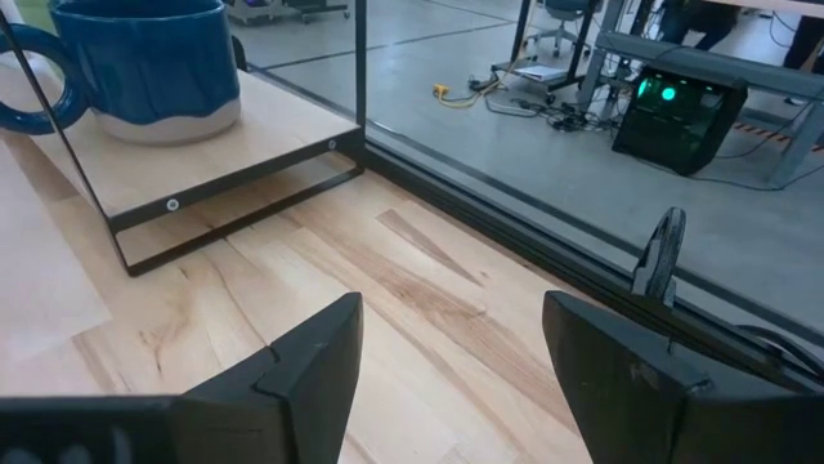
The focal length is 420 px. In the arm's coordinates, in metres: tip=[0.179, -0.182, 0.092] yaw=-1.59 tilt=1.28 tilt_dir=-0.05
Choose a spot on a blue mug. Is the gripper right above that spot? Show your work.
Blue mug: pixel (147, 65)
Spot straight below the gripper: below the image
Offset right in the image ≈ -0.186 m
Offset up in the image ≈ 0.209 m
Image right, in the arm's axes = (cos(yaw), sin(yaw)) = (cos(-1.59), sin(-1.59)) = (-0.019, -1.000)
Image up, in the arm's axes = (-sin(yaw), cos(yaw)) = (1.000, -0.019)
Move = offset right × image right + offset up × image up = -0.186 × (-0.019, -1.000) + 0.209 × (1.000, -0.019) = (0.213, 0.182) m
Target = tip + move = (0.179, -0.182) + (0.213, 0.182) = (0.392, 0.000) m
Length of the move = √(0.213² + 0.182²) = 0.280 m
Lined up (within 0.02 m)? 0.280 ≥ 0.02, so no
